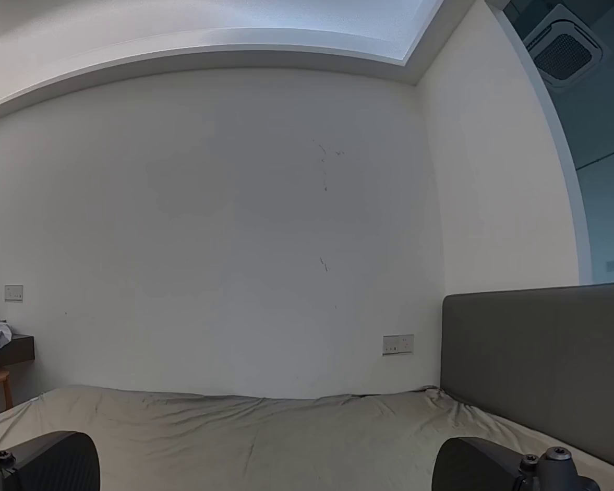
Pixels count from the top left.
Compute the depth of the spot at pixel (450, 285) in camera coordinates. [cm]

148

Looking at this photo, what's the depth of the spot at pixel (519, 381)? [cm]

84

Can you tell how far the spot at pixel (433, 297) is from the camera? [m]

1.50

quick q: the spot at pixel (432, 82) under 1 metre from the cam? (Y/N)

N

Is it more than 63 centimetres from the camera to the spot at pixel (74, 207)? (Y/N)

Y

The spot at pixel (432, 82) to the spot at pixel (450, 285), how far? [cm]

122

